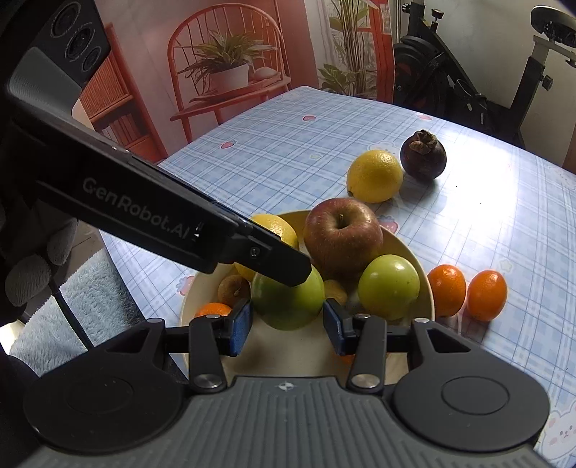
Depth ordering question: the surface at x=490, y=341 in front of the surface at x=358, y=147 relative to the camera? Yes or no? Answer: yes
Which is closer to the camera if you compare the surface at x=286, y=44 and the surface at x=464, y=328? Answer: surface at x=464, y=328
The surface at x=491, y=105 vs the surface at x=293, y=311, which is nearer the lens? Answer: surface at x=293, y=311
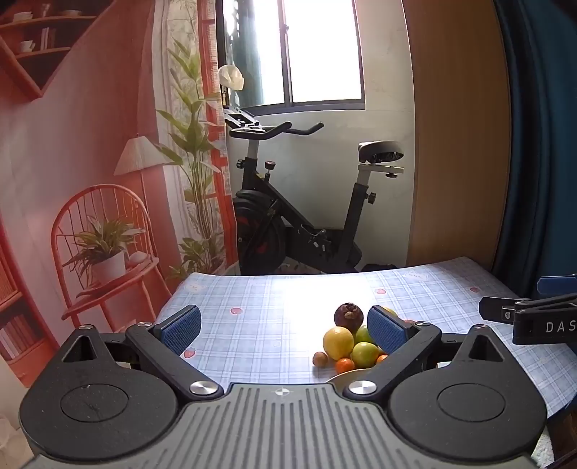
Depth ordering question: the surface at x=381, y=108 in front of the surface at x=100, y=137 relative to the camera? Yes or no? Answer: no
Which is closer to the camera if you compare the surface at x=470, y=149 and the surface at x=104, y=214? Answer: surface at x=470, y=149
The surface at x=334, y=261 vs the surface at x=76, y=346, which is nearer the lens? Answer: surface at x=76, y=346
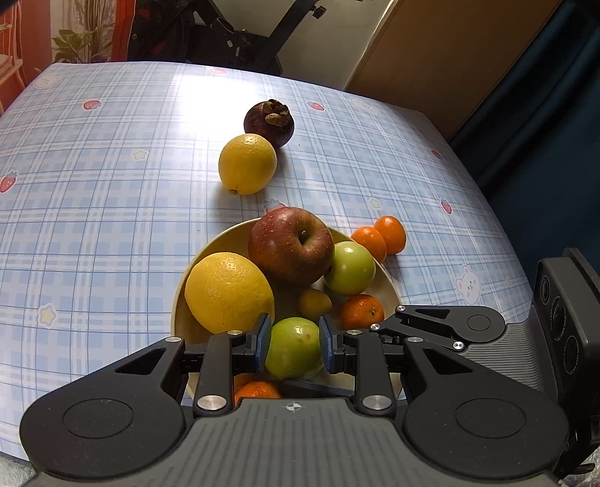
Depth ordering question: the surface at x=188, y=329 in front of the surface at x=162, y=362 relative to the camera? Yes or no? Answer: no
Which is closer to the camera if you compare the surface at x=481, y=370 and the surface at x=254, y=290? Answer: surface at x=481, y=370
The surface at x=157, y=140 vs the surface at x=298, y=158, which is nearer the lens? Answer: surface at x=157, y=140
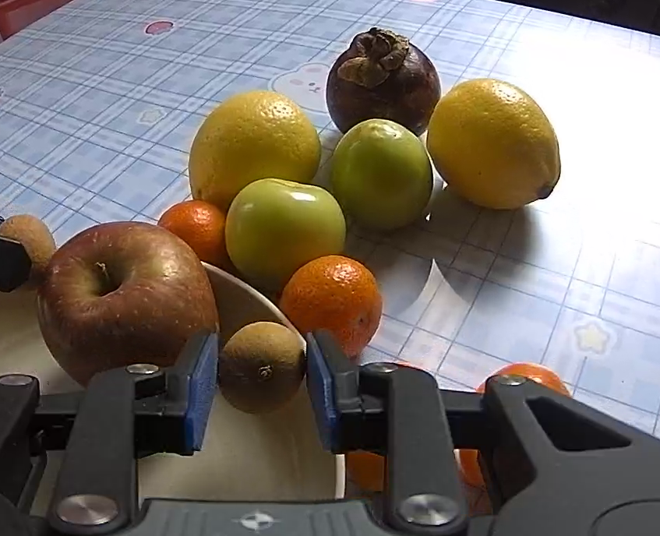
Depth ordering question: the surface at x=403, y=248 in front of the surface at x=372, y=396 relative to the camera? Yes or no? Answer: no
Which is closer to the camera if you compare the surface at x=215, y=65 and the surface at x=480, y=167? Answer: surface at x=480, y=167
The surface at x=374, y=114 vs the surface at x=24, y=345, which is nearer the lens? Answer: surface at x=24, y=345
